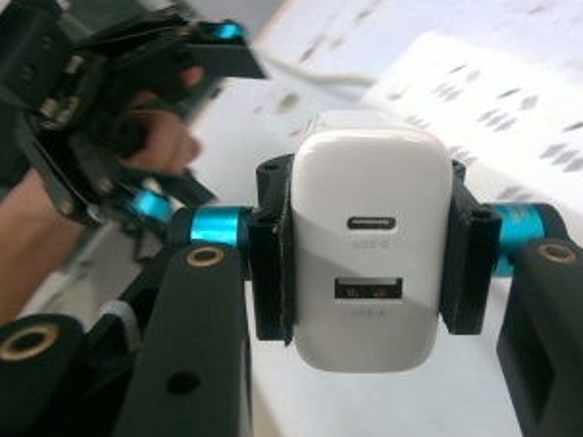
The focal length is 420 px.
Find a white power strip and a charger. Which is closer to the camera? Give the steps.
White power strip: pixel (553, 145), depth ≈ 17.8 cm
Charger: pixel (370, 185), depth ≈ 9.0 cm
Depths: 9.0 < 17.8
Answer: charger
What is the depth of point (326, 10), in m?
0.469
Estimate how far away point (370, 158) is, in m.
0.088
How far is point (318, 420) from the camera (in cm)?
22.3
